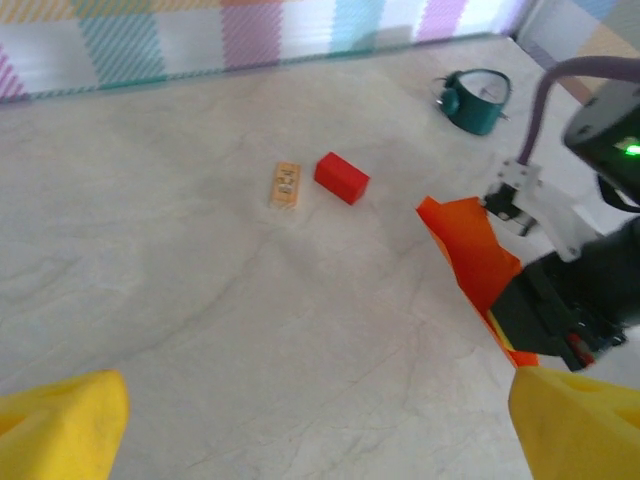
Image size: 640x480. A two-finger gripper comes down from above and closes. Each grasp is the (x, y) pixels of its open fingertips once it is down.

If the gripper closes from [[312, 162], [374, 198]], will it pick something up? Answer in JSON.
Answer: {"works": true}

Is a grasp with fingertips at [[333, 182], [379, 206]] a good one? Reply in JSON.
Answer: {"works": false, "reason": "finger_hits_object"}

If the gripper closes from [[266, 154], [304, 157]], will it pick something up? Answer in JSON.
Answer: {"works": false, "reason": "misses"}

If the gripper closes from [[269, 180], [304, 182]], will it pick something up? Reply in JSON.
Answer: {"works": true}

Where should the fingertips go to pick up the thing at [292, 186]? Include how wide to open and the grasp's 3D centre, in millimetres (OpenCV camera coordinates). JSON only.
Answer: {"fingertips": [[265, 185], [306, 191]], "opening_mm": 49, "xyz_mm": [-34, -62, 464]}

